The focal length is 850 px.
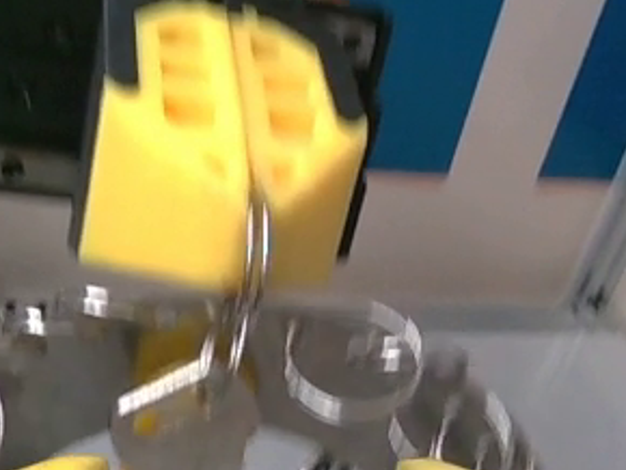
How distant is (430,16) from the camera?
0.803 meters

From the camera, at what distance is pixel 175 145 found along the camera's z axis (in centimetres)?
13.9

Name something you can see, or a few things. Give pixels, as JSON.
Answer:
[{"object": "keys", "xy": [210, 436]}, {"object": "keyring", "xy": [253, 264]}]

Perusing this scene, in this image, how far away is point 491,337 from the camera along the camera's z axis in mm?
920

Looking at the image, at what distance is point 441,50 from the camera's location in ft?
2.718

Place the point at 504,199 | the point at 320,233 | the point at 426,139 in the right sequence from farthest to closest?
the point at 504,199 → the point at 426,139 → the point at 320,233

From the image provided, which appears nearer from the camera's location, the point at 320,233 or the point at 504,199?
the point at 320,233

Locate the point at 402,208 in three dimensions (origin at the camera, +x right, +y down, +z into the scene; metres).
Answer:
(0.096, -0.030, 0.934)

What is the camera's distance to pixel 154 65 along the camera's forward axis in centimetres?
15.4

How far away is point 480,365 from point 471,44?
32.0cm

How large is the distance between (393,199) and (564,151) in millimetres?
197

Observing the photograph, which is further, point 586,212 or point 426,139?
point 586,212

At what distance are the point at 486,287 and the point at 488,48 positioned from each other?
1.038 ft

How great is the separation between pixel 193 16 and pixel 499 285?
91.1cm

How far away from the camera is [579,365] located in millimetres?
914

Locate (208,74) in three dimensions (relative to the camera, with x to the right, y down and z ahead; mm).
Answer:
(-20, -30, 159)

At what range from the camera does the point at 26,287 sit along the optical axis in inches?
33.79

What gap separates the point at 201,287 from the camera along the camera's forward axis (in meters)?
0.147
